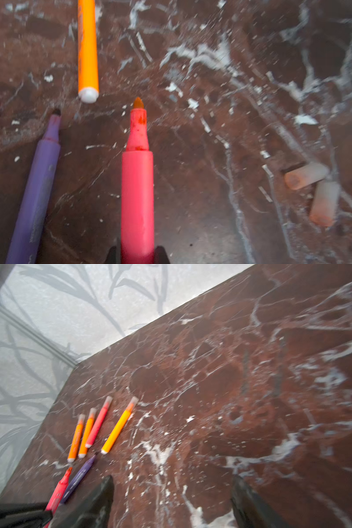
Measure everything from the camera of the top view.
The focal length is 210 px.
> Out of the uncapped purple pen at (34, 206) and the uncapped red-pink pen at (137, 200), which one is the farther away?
The uncapped purple pen
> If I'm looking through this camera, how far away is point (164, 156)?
17.1 centimetres
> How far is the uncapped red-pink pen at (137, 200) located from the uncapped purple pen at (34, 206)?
7.5 centimetres
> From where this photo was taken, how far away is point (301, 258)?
19.0 centimetres
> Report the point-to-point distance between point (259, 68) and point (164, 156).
15.6 centimetres
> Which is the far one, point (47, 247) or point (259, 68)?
Point (259, 68)
